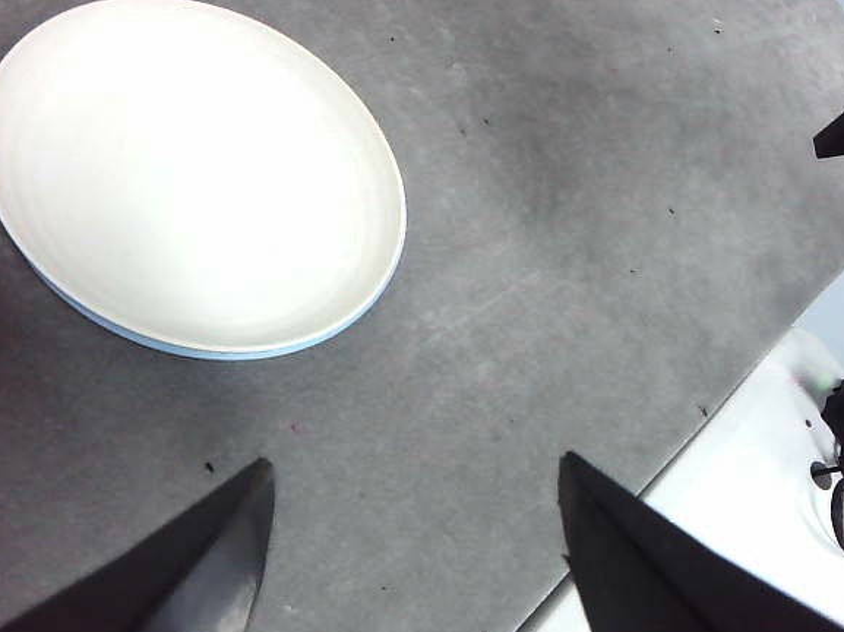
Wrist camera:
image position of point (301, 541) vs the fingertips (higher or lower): lower
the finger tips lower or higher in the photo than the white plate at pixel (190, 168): lower
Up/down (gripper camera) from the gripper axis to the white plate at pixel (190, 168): up
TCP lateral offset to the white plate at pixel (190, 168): 12.3 centimeters left
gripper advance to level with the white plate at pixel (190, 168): 25.7 centimeters
